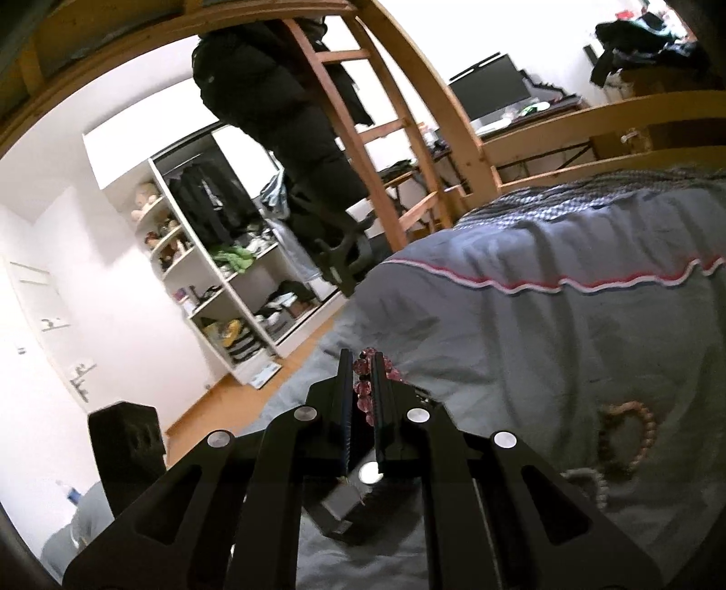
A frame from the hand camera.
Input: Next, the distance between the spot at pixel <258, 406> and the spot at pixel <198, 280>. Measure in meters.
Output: about 1.21 m
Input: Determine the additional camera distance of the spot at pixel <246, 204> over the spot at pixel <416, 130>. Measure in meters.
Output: about 1.26 m
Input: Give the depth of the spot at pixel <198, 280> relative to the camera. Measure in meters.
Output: about 2.13 m
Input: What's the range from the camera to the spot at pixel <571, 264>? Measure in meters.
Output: about 0.32 m
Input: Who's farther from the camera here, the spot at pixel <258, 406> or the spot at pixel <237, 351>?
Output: the spot at pixel <237, 351>
